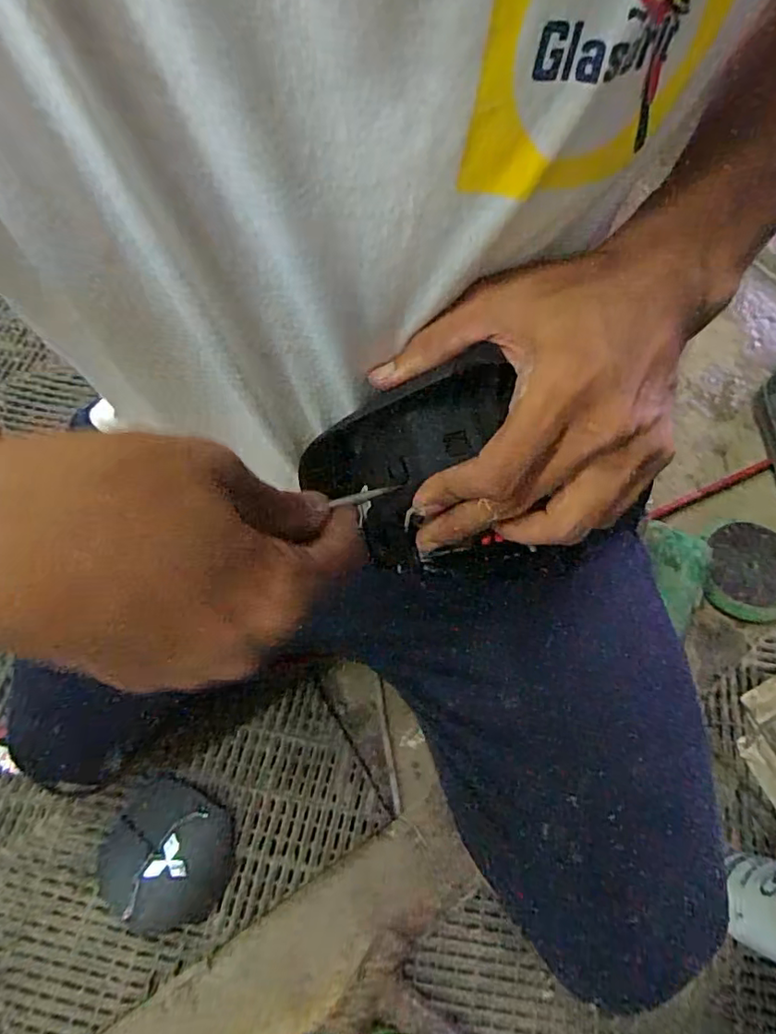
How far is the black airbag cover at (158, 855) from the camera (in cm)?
59.6
